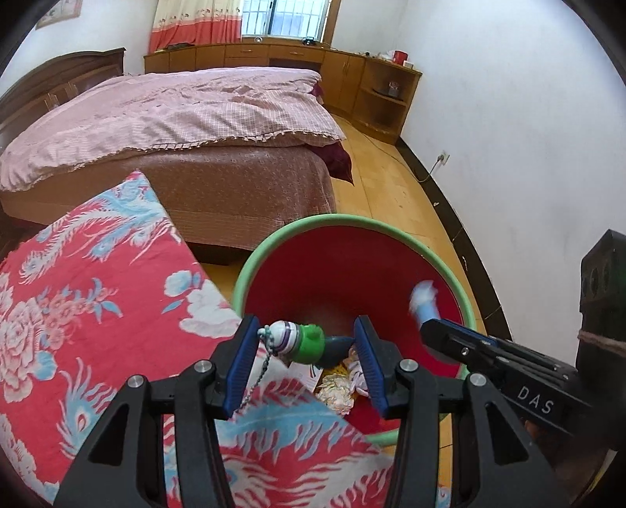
Operator: How far do you reckon the spot at <299, 342> is from the bin at <274, 242> (m)? Digits only.
Robot: 0.150
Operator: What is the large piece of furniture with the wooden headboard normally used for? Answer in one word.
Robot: Sleeping
Operator: Looking at this photo, what's the depth of the spot at <366, 293> (m)? Digits only.
Robot: 0.350
Operator: If I'm looking through this camera, how far away is the spot at <299, 342> (m)? Digits only.
Robot: 0.109
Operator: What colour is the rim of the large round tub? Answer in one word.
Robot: Green
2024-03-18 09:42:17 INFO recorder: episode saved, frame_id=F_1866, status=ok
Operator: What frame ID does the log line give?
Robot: F_1866
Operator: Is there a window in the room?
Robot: Yes, there is a window at the back of the room.
Operator: Depth order question: does the spot at <409, 222> come after the bin at <274, 242> going away from the camera?
Robot: yes
